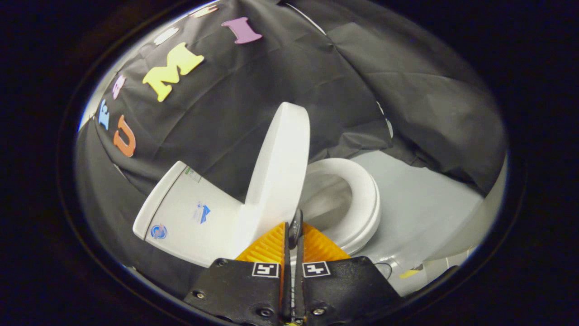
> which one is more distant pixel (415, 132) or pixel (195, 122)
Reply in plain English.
I think pixel (195, 122).
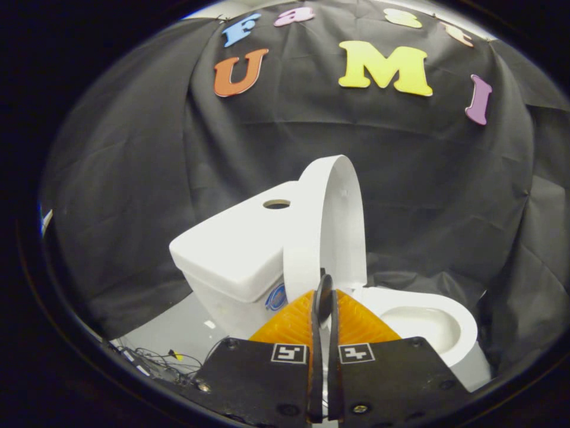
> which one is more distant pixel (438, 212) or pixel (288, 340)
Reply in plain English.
I think pixel (438, 212).
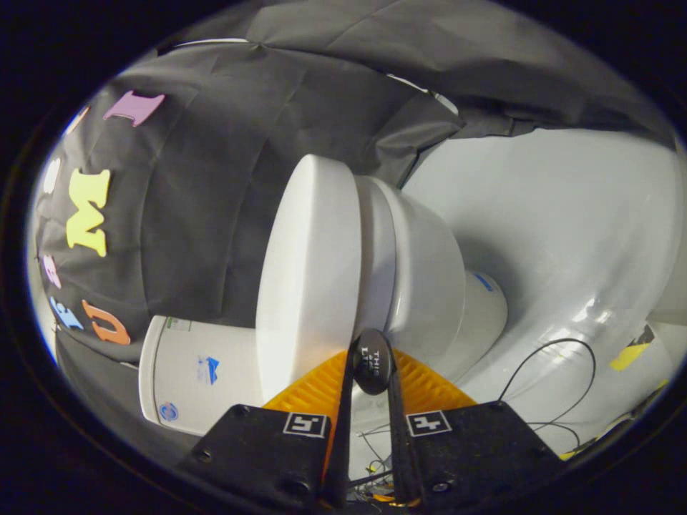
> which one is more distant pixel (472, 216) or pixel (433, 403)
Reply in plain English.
I think pixel (472, 216).
